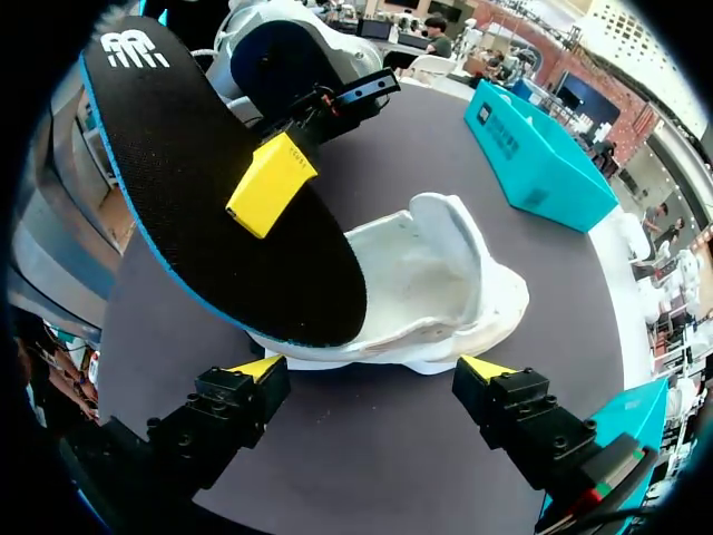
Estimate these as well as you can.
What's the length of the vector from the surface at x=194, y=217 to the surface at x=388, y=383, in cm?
20.8
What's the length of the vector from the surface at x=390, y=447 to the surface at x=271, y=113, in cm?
30.0
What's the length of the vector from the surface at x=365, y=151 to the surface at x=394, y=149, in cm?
5.5
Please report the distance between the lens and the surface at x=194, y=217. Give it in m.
0.062
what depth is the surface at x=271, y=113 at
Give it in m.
0.127
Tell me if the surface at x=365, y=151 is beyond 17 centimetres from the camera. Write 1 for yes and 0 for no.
1
